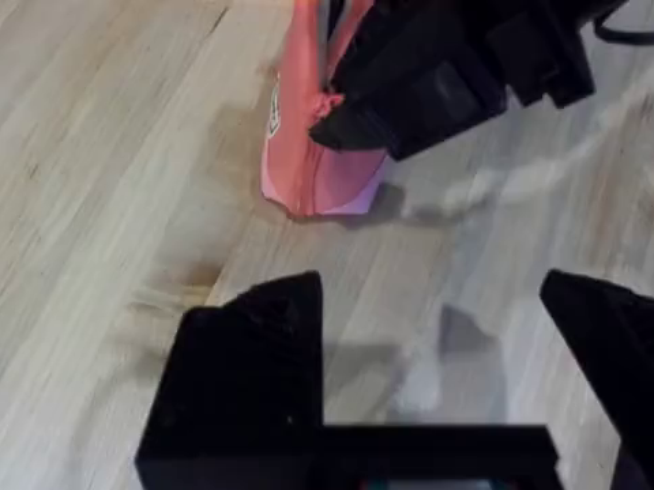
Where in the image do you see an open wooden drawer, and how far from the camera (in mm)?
I'd need a view that shows the open wooden drawer, and this one doesn't.
